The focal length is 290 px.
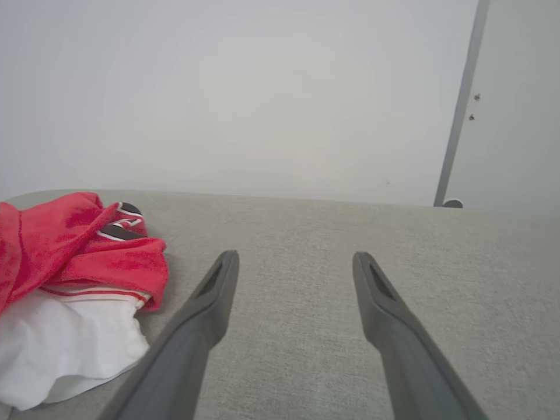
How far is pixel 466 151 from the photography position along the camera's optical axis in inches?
23.16

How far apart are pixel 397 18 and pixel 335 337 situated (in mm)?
507

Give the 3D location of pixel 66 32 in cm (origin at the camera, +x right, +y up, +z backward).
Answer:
(-44.3, 36.7, -62.3)

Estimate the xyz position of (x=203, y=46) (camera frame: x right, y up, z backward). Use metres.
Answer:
(-0.143, 0.308, -0.569)

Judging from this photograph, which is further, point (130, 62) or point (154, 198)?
point (130, 62)

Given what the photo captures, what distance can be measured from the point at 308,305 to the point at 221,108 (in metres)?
0.504

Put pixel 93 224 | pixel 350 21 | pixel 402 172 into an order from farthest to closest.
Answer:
pixel 402 172 → pixel 350 21 → pixel 93 224

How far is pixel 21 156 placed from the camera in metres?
0.826

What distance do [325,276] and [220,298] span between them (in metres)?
0.187

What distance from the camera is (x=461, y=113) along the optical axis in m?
0.550

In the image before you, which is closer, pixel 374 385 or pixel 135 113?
pixel 374 385

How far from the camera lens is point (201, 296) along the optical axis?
83mm

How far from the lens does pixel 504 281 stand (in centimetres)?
23.6

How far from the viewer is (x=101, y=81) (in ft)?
2.153

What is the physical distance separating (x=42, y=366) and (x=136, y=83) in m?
0.606

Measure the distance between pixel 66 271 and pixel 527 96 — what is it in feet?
2.424

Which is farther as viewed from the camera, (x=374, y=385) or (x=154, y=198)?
(x=154, y=198)

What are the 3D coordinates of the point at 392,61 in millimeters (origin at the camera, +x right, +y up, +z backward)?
(194, 254, -499)

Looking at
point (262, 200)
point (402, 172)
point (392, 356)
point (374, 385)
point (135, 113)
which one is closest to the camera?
point (392, 356)

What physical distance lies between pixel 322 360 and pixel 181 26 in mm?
619

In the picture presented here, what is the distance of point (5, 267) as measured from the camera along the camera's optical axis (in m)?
0.194

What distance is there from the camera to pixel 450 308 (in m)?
0.213

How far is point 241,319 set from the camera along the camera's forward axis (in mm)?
220
